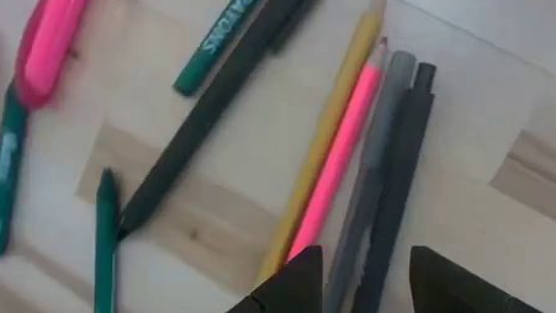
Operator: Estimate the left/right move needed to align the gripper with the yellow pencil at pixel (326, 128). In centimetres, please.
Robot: left: 1.2 centimetres
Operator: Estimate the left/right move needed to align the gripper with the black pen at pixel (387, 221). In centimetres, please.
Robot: right: 1.1 centimetres
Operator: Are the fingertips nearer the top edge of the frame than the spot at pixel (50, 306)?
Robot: yes
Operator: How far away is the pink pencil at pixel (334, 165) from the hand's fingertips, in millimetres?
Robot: 52 millimetres
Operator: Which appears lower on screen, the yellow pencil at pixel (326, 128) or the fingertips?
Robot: the fingertips
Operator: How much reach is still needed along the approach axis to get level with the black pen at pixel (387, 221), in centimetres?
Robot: 4.1 centimetres
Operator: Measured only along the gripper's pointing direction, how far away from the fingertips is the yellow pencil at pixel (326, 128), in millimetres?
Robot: 56 millimetres
